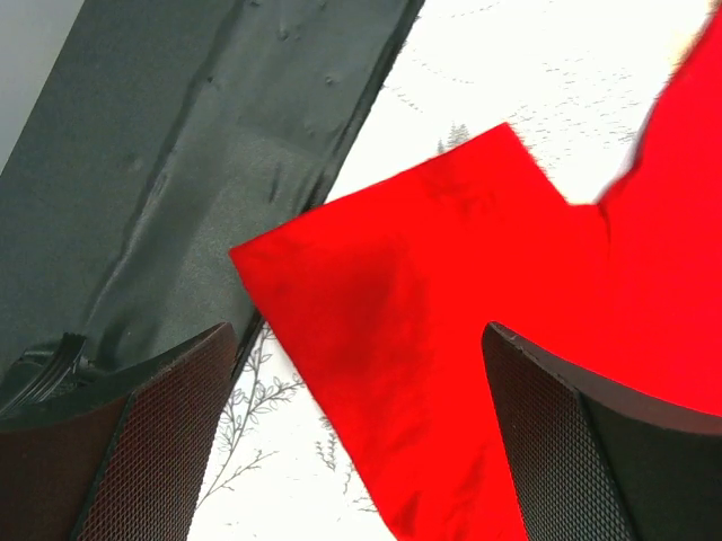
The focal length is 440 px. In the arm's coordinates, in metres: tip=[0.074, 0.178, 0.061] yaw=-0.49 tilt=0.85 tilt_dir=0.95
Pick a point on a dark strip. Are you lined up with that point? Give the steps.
Dark strip: at (169, 169)
Spot straight below the gripper: (343, 315)
Gap right in the picture ≈ -0.073 m
Gap up in the picture ≈ 0.063 m
Picture right, in the arm's axes = (cos(yaw), sin(yaw)) = (cos(-0.49), sin(-0.49)) = (0.882, -0.471)
Picture up, in the arm's axes = (-sin(yaw), cos(yaw)) = (0.471, 0.882)
Move = gap right × picture right + gap up × picture up = -0.073 × (0.882, -0.471) + 0.063 × (0.471, 0.882) = (-0.035, 0.090) m
Goal = tip + move = (0.074, 0.178) + (-0.035, 0.090) = (0.039, 0.268) m
Distance to move = √((-0.035)² + 0.090²) = 0.097 m
Lined up (within 0.02 m)? 0.097 ≥ 0.02, so no
